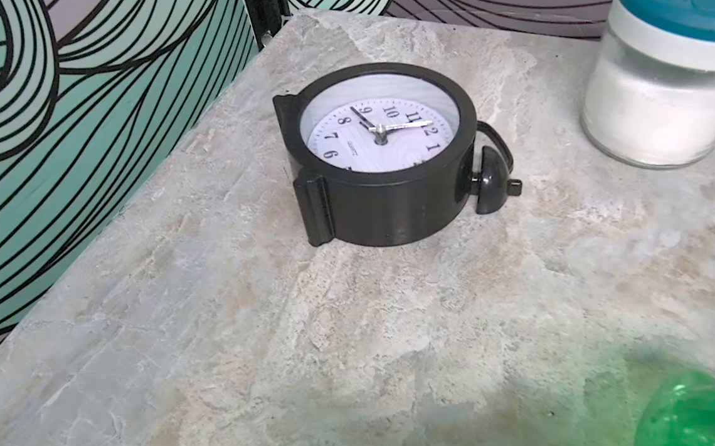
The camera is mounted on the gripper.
In terms of depth, which comes first from the camera: the surface at 142,238 or the surface at 465,323?
Answer:
surface at 465,323
How far from the surface at 372,321 is the surface at 547,302, in inches? Digits only.
Answer:
3.4
Camera-to-surface at 198,208 range, in inches? Digits only.
Answer:
10.5
The surface at 372,321 is how far from the camera, in inches? Digits only.
Answer:
7.9
Which would the camera see as farther away: the surface at 270,242 or the surface at 354,334?
Answer:
surface at 270,242
Work out how far the surface at 547,302 is from the camera's viewpoint. Use inches. Digits only.
Answer:
7.6
Please determine how far apart the surface at 465,323 and the surface at 142,238 are. Use inches. Digits only.
Answer:
7.3
